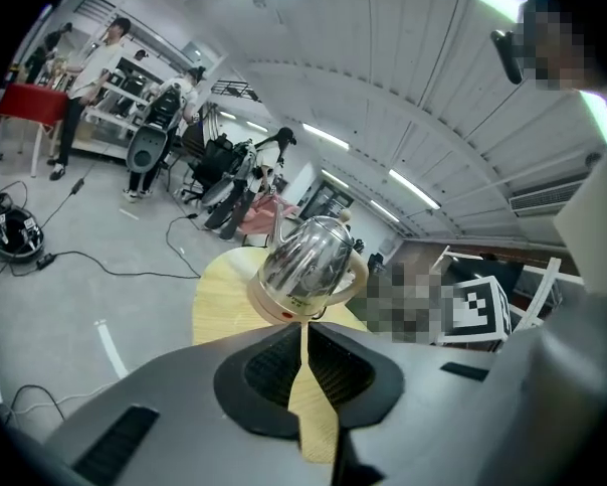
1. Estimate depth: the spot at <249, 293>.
Maybe 0.282 metres.
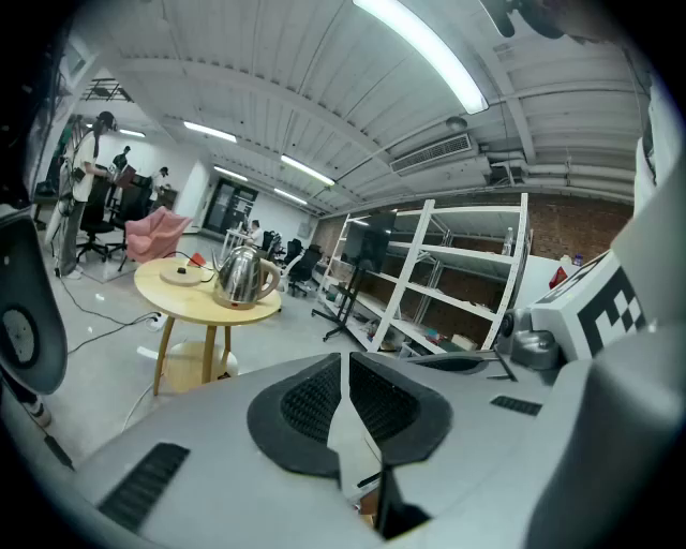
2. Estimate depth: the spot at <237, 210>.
Maybe 4.855 metres.
